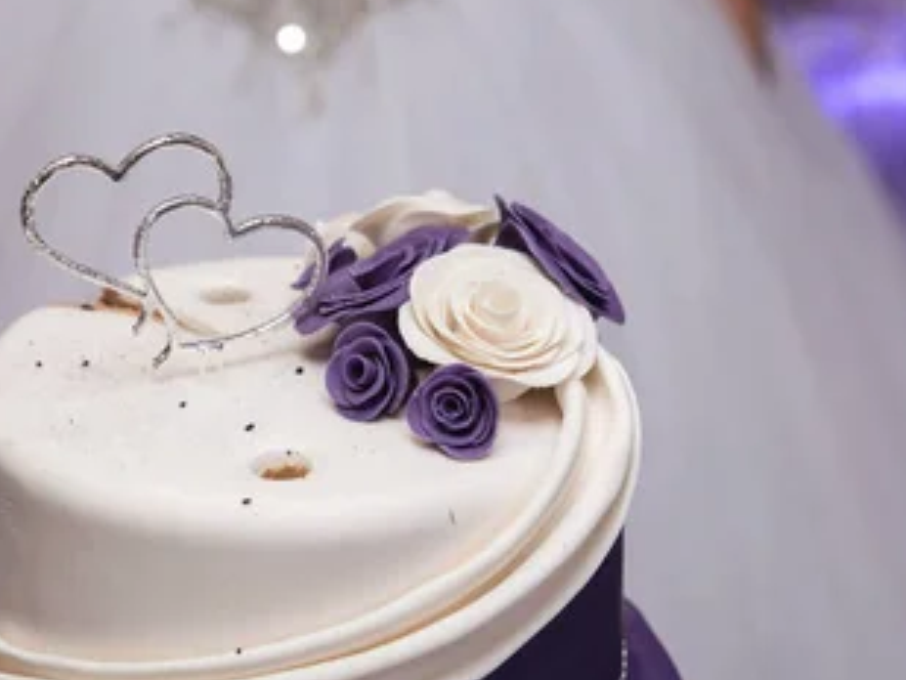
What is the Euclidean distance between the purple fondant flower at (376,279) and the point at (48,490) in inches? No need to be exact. 5
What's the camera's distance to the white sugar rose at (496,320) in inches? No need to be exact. 29
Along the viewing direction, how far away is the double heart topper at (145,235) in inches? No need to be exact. 30
